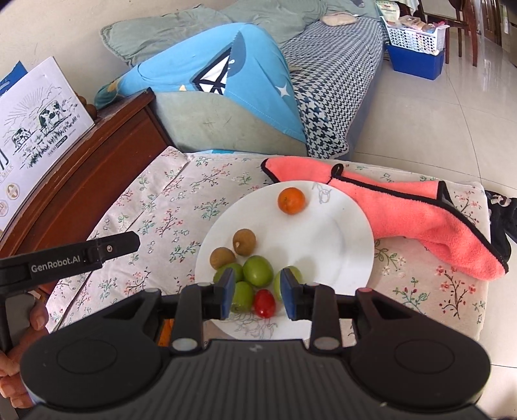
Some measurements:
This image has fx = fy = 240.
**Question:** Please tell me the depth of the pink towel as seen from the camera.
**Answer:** Approximately 7.6 inches.

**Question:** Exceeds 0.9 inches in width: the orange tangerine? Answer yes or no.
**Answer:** Yes.

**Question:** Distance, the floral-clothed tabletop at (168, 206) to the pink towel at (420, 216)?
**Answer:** Approximately 15.0 inches.

